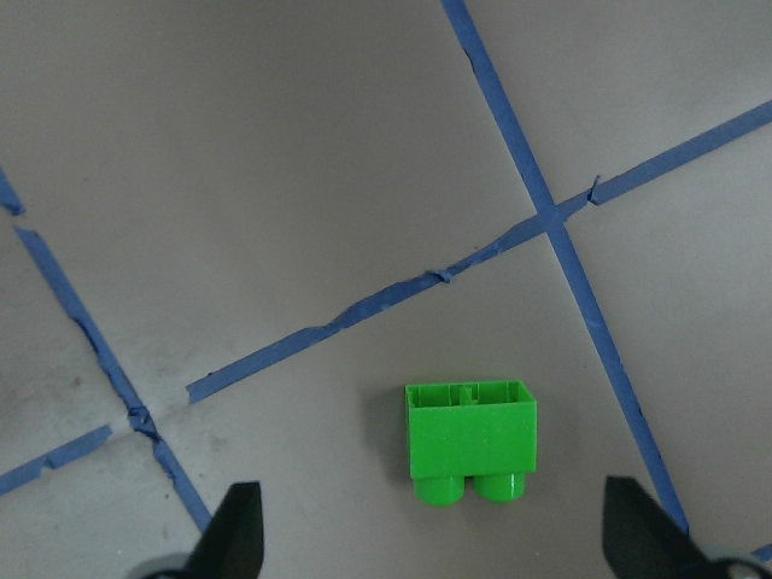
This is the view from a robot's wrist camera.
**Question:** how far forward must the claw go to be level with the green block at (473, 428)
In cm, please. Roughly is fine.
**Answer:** Something like 11 cm.

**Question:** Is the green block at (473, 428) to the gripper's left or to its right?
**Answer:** For the green block at (473, 428), it's right.

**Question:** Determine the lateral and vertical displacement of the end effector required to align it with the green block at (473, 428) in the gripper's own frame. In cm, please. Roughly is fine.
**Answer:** Move 3 cm to the right and 2 cm down.

